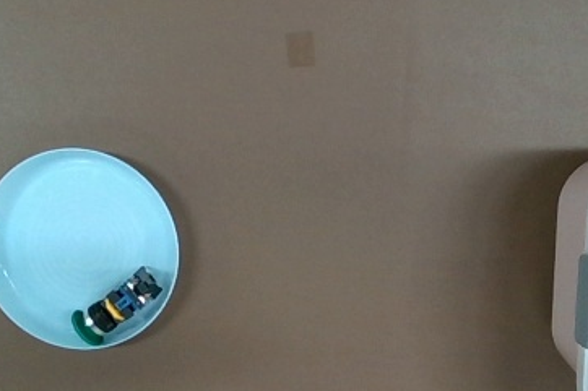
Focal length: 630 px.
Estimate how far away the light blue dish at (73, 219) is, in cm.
57.2
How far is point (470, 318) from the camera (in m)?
0.58
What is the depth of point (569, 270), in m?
0.47
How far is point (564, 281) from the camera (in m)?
0.50
